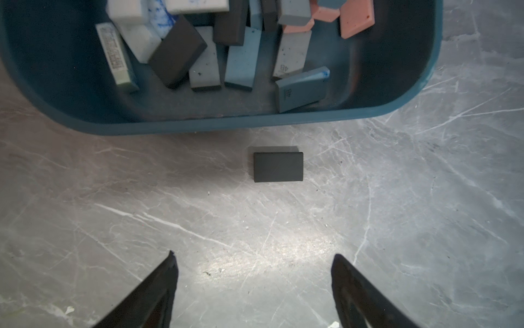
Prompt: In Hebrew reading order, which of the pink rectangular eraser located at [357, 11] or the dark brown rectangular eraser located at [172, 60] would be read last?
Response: the dark brown rectangular eraser

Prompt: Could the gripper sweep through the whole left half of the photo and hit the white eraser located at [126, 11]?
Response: yes

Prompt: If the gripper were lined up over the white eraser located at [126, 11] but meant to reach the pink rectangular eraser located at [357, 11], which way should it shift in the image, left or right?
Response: right

